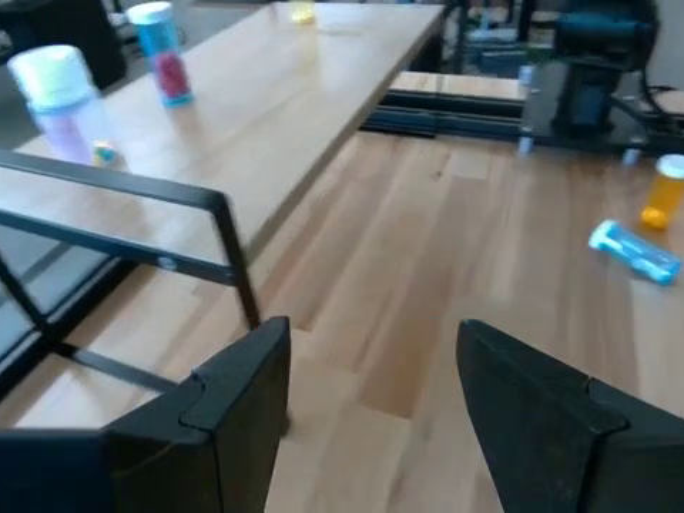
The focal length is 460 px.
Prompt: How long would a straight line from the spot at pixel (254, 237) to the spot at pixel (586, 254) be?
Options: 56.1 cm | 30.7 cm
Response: 30.7 cm

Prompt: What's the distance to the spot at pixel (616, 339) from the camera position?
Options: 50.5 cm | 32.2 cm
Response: 32.2 cm

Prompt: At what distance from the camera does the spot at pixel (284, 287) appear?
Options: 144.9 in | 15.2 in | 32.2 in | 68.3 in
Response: 15.2 in

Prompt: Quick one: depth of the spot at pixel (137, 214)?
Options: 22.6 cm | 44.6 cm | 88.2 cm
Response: 22.6 cm

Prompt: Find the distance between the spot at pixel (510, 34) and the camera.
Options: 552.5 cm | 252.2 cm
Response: 252.2 cm

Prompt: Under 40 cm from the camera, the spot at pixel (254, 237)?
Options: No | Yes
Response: Yes

